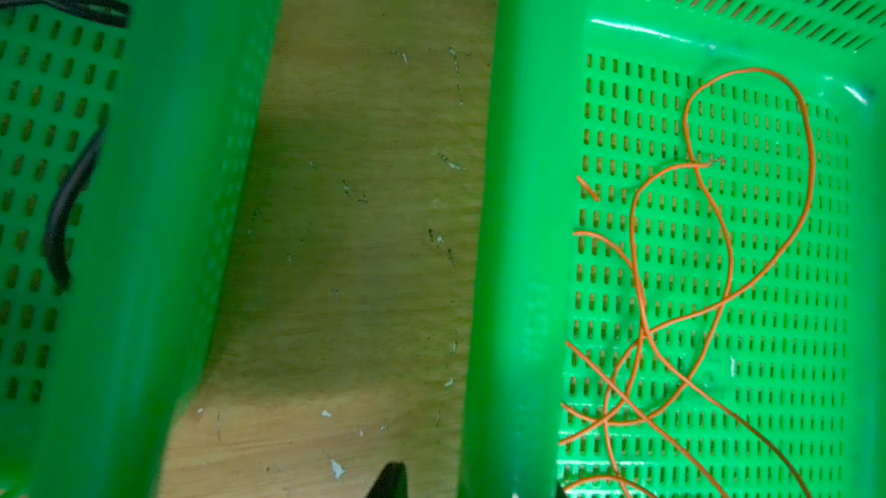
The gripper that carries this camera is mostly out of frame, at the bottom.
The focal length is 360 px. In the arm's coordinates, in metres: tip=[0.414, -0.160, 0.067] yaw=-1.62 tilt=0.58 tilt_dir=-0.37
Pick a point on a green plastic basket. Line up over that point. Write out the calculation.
Green plastic basket: at (834, 361)
Going straight down, the gripper lands at: (430, 420)
Error right in the picture ≈ 0.197 m
Error up in the picture ≈ 0.019 m
Picture right, in the arm's axes = (cos(yaw), sin(yaw)) = (cos(-1.62), sin(-1.62)) = (-0.049, -0.999)
Picture up, in the arm's axes = (-sin(yaw), cos(yaw)) = (0.999, -0.049)
Move = error right × picture right + error up × picture up = 0.197 × (-0.049, -0.999) + 0.019 × (0.999, -0.049) = (0.009, -0.198) m
New position = tip + move = (0.414, -0.160) + (0.009, -0.198) = (0.423, -0.358) m
Length of the move = √(0.009² + (-0.198)²) = 0.198 m
Lined up before moving (within 0.02 m)? 0.198 ≥ 0.02, so no
